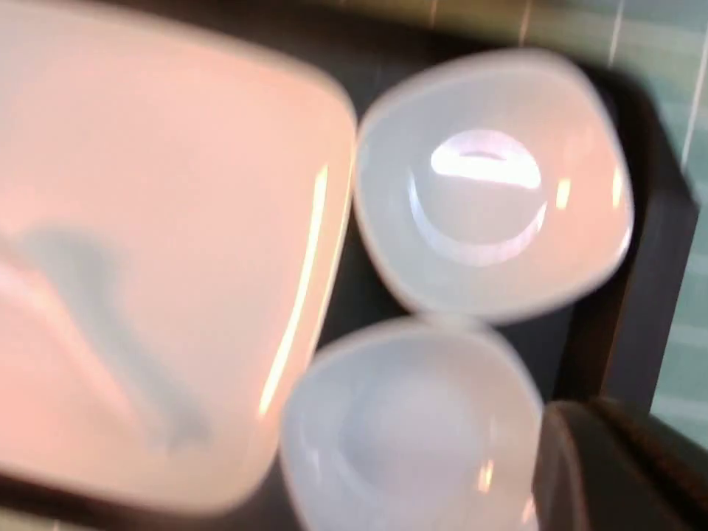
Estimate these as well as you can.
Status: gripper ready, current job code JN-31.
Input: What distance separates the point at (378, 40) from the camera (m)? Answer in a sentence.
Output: It's about 0.346 m away.
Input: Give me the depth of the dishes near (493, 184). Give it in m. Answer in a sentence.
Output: I'd estimate 0.349 m.
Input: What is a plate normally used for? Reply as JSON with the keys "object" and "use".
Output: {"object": "plate", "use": "holding or serving food"}
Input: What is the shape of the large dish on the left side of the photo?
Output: It looks like a square or rectangle with rounded corners.
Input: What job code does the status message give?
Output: The job code is JN-31.
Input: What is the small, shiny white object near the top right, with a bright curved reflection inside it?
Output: It is a small white bowl.
